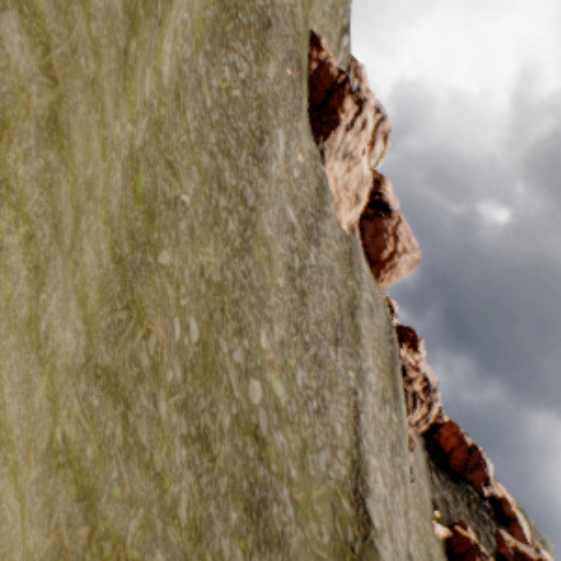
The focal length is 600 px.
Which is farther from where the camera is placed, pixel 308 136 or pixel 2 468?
pixel 308 136

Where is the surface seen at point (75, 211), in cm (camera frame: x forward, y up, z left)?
(1531, 186, 554)

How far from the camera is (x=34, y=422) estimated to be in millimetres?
12763

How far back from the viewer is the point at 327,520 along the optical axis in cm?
3175

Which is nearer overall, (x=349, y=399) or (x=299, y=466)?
(x=299, y=466)

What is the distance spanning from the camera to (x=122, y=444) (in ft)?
58.5

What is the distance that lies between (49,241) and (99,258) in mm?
4308

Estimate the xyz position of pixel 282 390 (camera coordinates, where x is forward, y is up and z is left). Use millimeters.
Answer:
(31683, -5666, 112)

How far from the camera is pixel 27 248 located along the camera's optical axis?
12286 millimetres

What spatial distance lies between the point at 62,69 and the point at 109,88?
3536mm

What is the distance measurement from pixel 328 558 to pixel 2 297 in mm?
24899

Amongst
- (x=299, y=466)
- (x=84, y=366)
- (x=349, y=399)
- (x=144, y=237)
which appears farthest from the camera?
(x=349, y=399)

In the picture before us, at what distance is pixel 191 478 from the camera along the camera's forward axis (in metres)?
21.7

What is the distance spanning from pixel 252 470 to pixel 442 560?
3845 cm

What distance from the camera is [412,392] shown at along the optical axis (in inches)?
2316

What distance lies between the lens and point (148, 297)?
21142 millimetres

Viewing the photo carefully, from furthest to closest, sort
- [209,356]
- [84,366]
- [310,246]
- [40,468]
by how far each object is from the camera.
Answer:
[310,246] → [209,356] → [84,366] → [40,468]

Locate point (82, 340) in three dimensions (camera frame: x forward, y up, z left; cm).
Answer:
(1640, -169, 567)

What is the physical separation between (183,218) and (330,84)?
109 feet

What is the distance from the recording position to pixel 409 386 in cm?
5899

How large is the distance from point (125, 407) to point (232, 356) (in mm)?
9249

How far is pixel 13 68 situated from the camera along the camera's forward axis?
12.0m

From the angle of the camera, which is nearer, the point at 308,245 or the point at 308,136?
the point at 308,245
